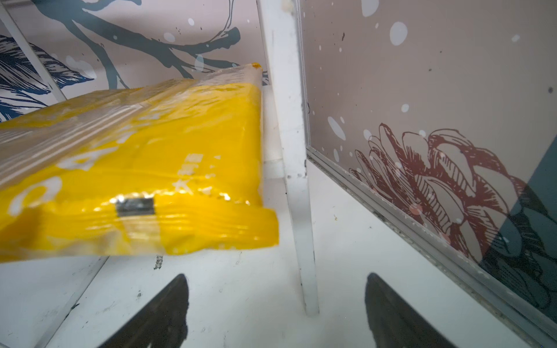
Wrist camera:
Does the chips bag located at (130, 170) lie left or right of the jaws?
left

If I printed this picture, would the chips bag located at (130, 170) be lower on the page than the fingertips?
no

